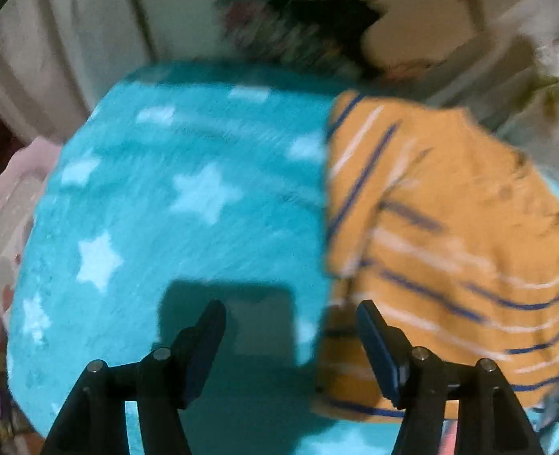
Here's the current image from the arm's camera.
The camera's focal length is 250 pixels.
(1) Point (293, 162): more than 46 centimetres from the lens or not?
Solution: No.
(2) Depth estimate for the blue blanket at (174, 218), please.
Solution: From where the picture was taken, the blue blanket at (174, 218) is about 18.0 centimetres away.
